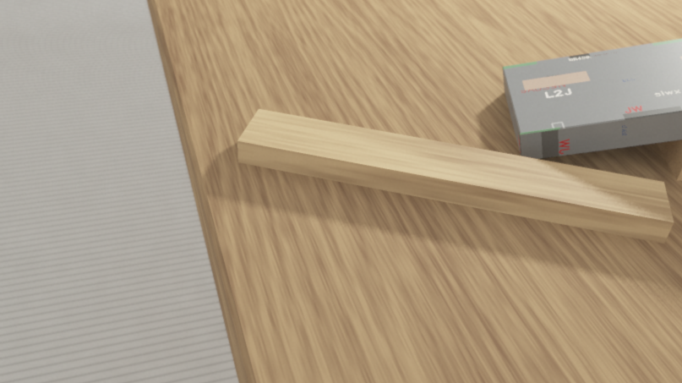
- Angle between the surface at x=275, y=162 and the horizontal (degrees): 90°
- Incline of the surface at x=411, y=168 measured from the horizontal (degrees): 1°
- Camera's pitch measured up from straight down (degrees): 53°
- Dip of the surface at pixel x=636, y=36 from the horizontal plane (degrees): 0°
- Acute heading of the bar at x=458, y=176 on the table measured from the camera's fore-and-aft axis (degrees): 79°
